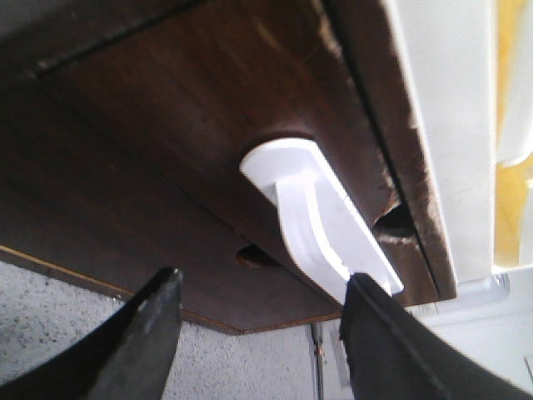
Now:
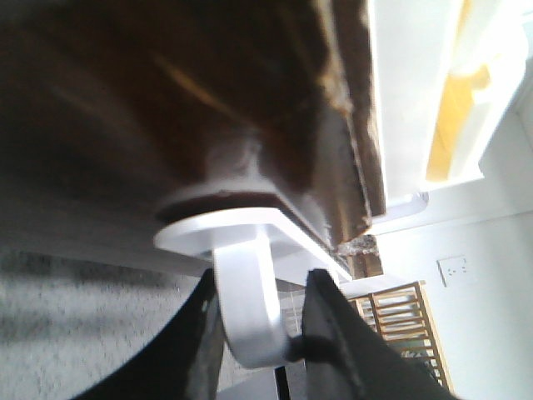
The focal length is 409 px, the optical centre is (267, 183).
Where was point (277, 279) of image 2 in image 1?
hidden
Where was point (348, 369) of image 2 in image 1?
on the gripper
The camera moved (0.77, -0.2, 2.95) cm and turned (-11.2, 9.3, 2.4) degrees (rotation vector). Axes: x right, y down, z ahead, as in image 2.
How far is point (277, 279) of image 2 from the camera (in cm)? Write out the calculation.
Same point in image 1: hidden, so can't triangulate
Depth by eye ~ 15.8 cm
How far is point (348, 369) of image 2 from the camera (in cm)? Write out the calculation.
Same point in image 1: it moves with the camera, so can't triangulate
Depth by eye ~ 7.1 cm
